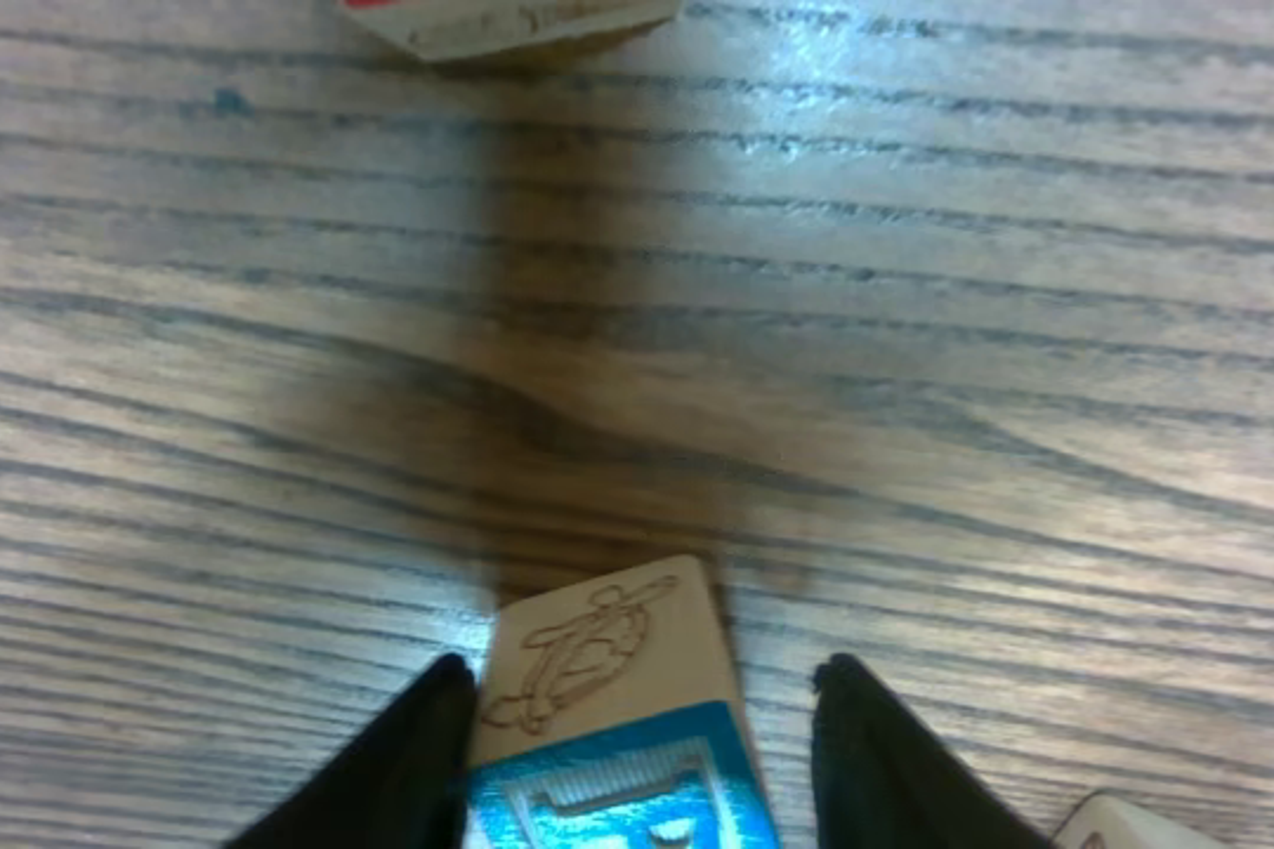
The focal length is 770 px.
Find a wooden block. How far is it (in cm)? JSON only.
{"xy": [609, 746], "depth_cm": 7.9}
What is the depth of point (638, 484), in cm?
10.2
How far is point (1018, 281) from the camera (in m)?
0.094
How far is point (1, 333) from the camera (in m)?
0.092
